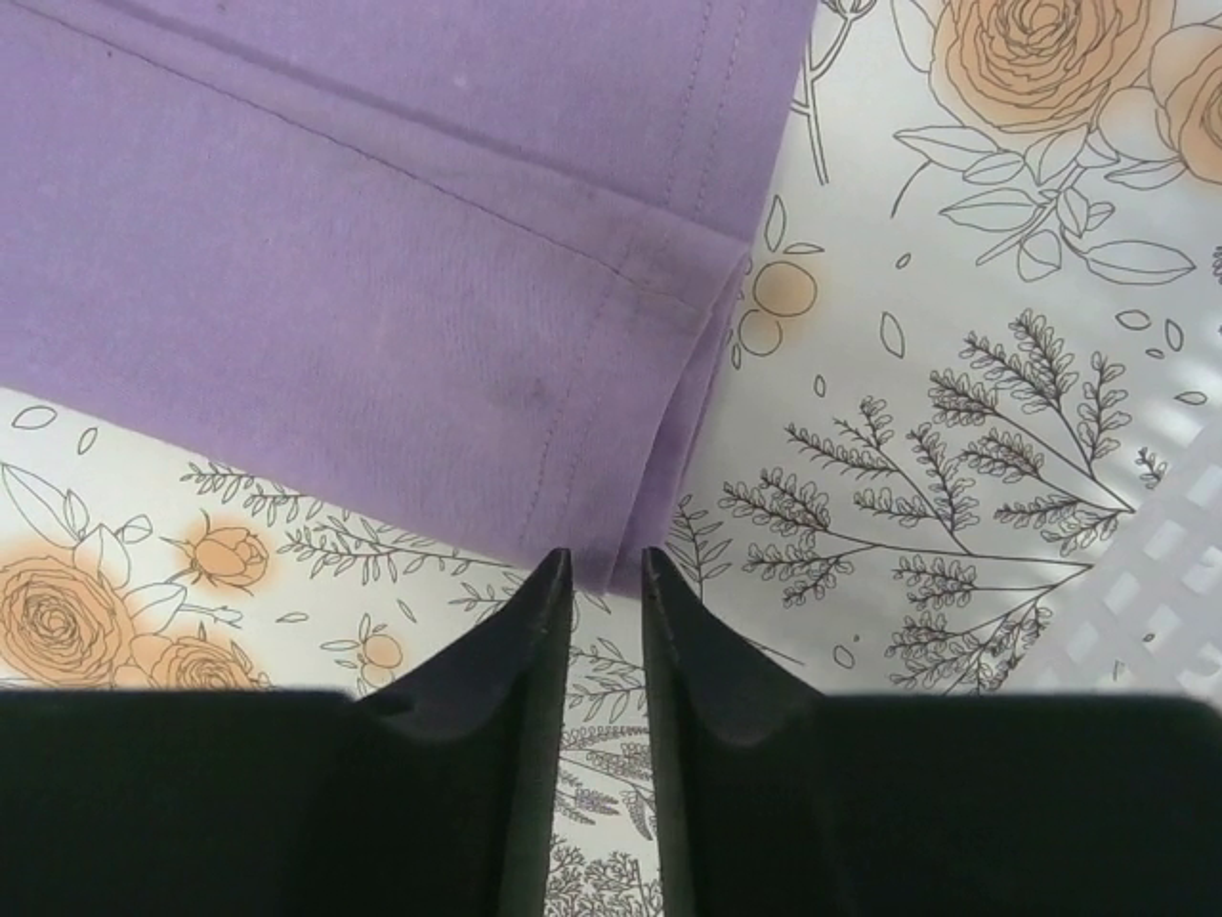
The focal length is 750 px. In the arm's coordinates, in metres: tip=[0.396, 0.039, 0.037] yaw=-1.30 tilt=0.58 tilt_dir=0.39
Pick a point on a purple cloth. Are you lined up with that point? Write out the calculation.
Purple cloth: at (396, 256)
Spot straight below the gripper: (613, 523)
Gap right in the picture ≈ -0.045 m
Gap up in the picture ≈ 0.058 m
Picture right, in the arm's axes = (cos(yaw), sin(yaw)) = (cos(-1.30), sin(-1.30)) = (0.267, -0.964)
Picture up, in the arm's axes = (-sin(yaw), cos(yaw)) = (0.964, 0.267)
Move = gap right × picture right + gap up × picture up = -0.045 × (0.267, -0.964) + 0.058 × (0.964, 0.267) = (0.044, 0.059) m
Target = tip + move = (0.396, 0.039) + (0.044, 0.059) = (0.440, 0.098) m
Length of the move = √(0.044² + 0.059²) = 0.074 m
Lined up (within 0.02 m)? 0.074 ≥ 0.02, so no
